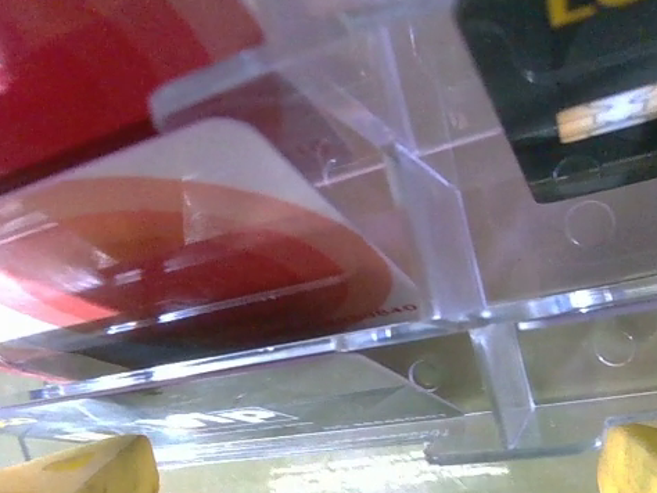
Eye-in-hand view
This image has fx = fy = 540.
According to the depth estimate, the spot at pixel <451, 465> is 11.3 centimetres from the camera.
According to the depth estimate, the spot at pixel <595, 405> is 10.2 centimetres from the camera.
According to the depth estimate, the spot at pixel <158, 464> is 14.4 centimetres from the camera.
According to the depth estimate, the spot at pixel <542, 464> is 10.5 centimetres from the camera.
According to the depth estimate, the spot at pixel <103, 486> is 8.1 centimetres from the camera.
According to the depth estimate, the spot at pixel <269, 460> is 13.1 centimetres from the camera.
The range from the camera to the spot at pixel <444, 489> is 11.4 centimetres.
